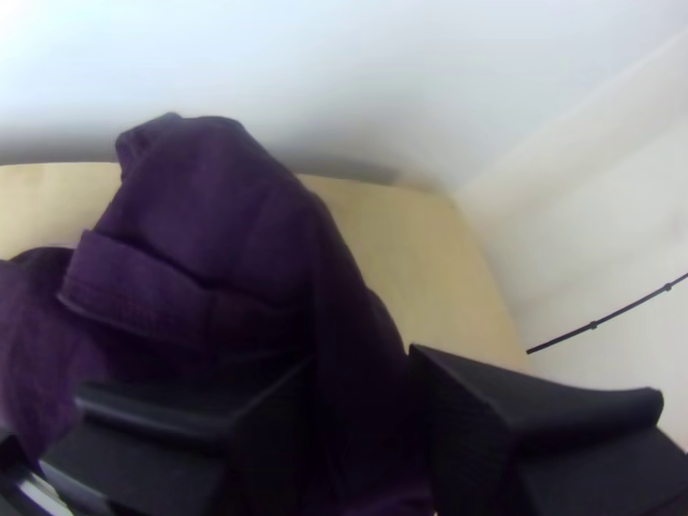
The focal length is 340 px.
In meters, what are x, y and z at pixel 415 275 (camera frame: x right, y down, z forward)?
(0.085, 0.021, 0.397)

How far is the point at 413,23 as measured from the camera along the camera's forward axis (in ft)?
1.084

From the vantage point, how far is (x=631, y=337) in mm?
1022

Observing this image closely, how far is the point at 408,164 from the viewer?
66.6cm

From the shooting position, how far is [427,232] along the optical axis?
0.464m

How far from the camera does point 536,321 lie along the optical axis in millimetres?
1578

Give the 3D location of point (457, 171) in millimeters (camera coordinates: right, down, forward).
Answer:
(276, -213, 776)

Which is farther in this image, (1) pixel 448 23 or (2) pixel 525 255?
(2) pixel 525 255

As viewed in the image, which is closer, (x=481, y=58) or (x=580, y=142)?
(x=481, y=58)

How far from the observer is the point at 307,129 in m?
0.459

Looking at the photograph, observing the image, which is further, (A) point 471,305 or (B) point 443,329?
(A) point 471,305

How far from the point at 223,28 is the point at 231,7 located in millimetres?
26

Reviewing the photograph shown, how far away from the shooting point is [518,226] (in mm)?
1622

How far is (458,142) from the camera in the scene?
0.645 m

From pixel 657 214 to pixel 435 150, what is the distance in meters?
1.396

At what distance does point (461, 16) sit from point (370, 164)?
1.068ft

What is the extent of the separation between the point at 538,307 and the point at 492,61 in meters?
1.514

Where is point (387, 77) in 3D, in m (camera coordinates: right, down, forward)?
(0.055, -0.246, 0.412)

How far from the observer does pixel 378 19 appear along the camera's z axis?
1.023 ft

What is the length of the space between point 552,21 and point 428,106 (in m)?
0.266

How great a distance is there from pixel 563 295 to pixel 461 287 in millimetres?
1413

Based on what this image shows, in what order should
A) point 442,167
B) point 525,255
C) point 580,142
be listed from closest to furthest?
point 442,167, point 580,142, point 525,255

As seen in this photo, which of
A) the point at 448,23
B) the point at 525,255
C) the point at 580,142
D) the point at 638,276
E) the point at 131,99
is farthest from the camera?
the point at 525,255
